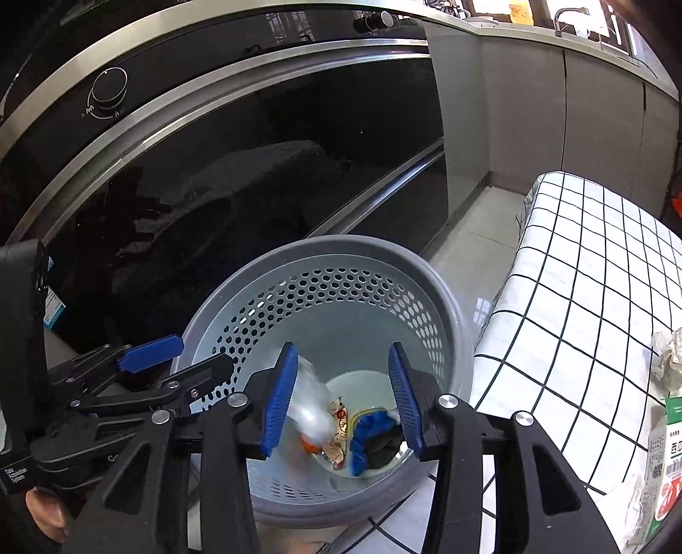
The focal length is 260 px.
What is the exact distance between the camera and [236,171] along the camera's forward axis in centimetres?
28.9

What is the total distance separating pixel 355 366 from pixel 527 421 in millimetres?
352

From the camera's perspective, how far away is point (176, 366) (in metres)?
0.207

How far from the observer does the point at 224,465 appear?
0.164 feet

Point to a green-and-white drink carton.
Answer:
[669,452]

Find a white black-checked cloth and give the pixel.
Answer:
(597, 307)

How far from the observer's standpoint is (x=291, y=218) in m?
0.384

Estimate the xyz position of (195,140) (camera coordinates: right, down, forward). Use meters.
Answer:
(-0.169, -0.174, 0.230)

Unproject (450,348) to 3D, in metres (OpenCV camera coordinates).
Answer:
(0.072, 0.038, 0.162)

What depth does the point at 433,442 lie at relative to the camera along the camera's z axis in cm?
6.4

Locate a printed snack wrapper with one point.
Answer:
(341,433)

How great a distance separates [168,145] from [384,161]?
400 millimetres

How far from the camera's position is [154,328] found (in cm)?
28.4

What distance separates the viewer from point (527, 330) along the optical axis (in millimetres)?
169

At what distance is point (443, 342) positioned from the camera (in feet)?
0.618

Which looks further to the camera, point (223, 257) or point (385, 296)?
point (223, 257)

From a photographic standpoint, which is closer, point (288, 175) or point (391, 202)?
point (288, 175)

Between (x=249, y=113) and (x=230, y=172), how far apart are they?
0.271 ft

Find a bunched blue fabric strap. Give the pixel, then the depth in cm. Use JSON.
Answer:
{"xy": [369, 431], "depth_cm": 32.4}

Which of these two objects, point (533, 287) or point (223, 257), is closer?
point (533, 287)

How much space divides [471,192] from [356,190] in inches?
29.30
